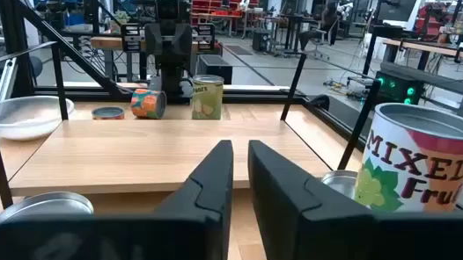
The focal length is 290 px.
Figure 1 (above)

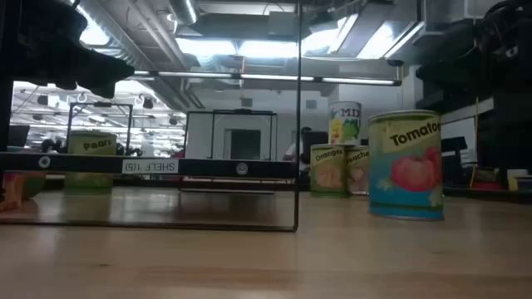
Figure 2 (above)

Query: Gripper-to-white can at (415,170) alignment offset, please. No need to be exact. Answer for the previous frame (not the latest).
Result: right by 118 millimetres / down by 46 millimetres
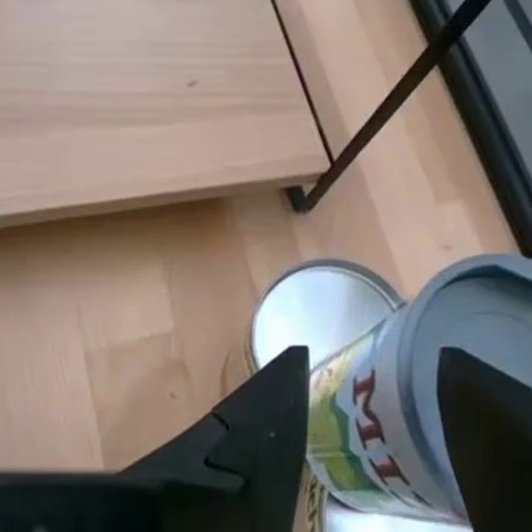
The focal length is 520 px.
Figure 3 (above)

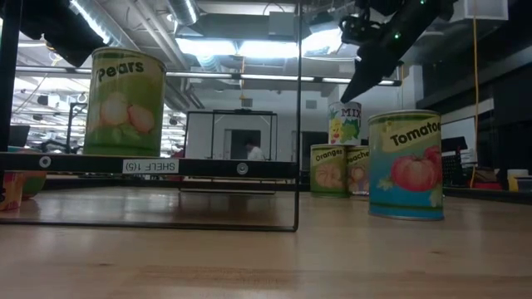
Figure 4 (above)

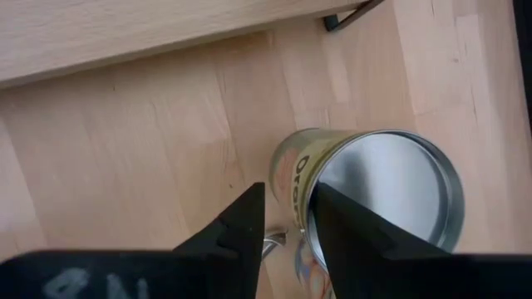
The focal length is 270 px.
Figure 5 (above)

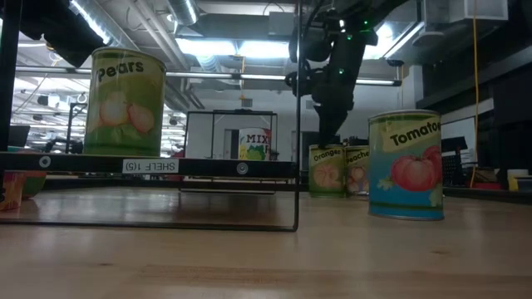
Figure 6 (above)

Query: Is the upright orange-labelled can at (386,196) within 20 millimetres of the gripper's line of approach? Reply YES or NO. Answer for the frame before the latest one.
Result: NO
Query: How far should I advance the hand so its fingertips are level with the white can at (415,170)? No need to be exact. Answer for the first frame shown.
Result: about 61 millimetres
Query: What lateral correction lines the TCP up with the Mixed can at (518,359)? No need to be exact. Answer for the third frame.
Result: right by 35 millimetres
